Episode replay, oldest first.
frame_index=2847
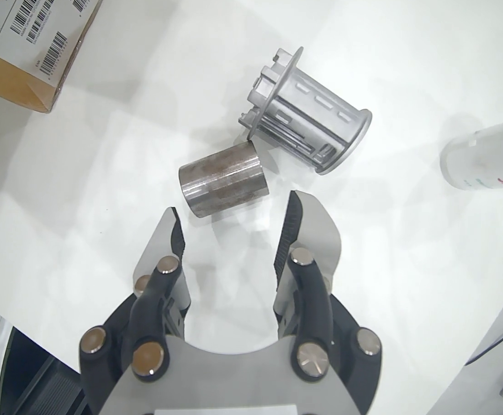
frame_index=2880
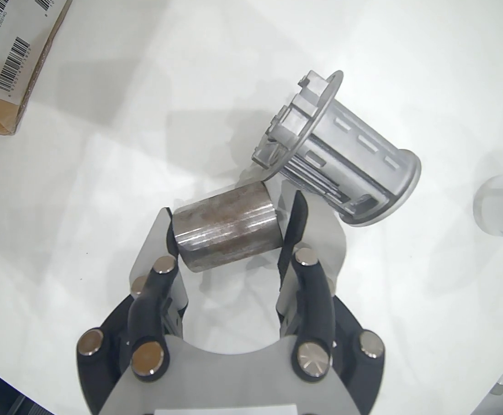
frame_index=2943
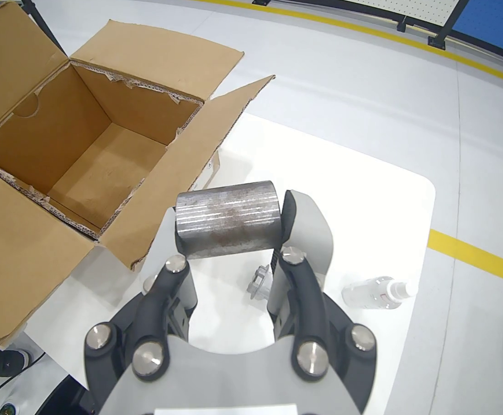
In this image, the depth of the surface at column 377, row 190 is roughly 16.8 inches.
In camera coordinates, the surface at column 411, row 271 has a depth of 14.6 inches.
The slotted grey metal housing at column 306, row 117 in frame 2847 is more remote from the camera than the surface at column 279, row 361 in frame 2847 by 2.3 inches.
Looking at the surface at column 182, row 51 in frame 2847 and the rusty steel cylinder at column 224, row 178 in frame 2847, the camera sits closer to the rusty steel cylinder at column 224, row 178 in frame 2847.
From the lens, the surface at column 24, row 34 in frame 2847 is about 4.8 inches away.
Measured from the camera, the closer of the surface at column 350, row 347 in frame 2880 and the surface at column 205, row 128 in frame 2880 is the surface at column 350, row 347 in frame 2880.
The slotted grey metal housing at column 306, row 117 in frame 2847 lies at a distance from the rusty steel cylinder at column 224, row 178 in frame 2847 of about 2.3 inches.
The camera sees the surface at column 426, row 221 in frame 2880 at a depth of 5.6 inches.
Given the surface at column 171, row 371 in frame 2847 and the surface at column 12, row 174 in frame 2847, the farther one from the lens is the surface at column 12, row 174 in frame 2847.
